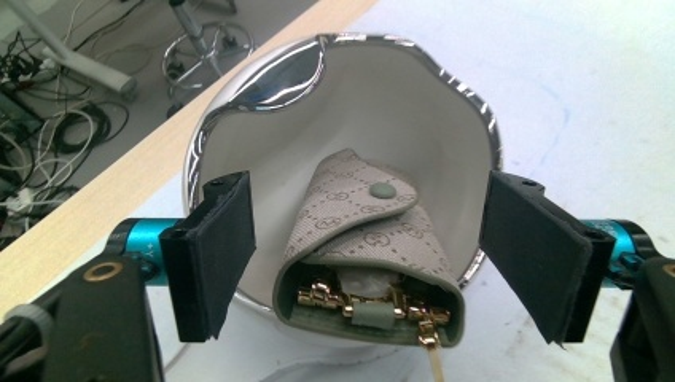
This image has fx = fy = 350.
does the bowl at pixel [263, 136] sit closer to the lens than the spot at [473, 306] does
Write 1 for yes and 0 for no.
1
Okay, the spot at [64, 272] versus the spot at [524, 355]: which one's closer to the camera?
the spot at [524, 355]
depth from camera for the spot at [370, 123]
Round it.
7 inches
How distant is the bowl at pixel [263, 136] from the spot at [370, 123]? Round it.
2 inches
